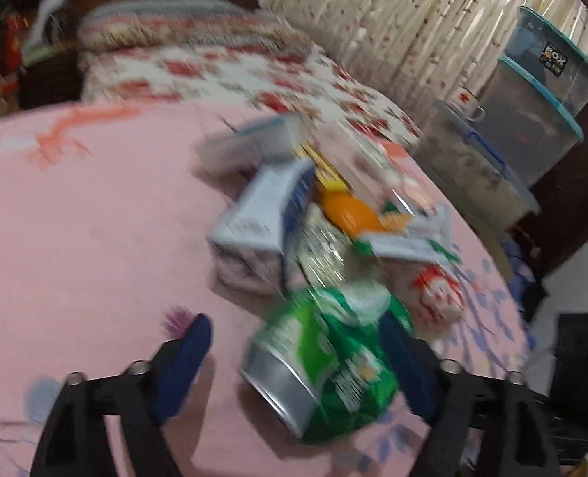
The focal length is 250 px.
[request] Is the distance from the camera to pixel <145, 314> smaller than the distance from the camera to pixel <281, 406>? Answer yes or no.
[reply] No.
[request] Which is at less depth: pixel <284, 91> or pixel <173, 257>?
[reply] Pixel <173, 257>.
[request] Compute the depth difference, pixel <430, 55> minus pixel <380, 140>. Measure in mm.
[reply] Approx. 401 millimeters.
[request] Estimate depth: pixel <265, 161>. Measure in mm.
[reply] Approx. 205 millimeters.
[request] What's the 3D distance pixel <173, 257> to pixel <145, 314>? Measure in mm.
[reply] Approx. 48 millimeters.
